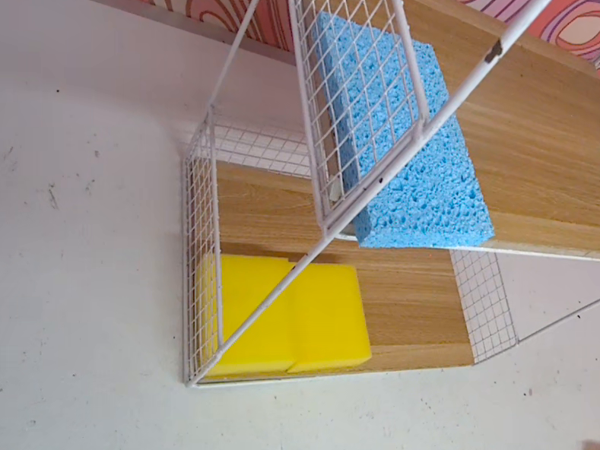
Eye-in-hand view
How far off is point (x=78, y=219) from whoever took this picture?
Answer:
45.2 cm
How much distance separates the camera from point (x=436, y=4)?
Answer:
34.7 cm
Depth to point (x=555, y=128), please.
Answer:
34.4 cm
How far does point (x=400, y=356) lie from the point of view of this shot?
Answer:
49.6 cm
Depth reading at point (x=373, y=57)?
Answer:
27.0 cm
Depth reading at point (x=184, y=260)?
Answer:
46.5 cm
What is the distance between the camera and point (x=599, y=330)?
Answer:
66.6 cm
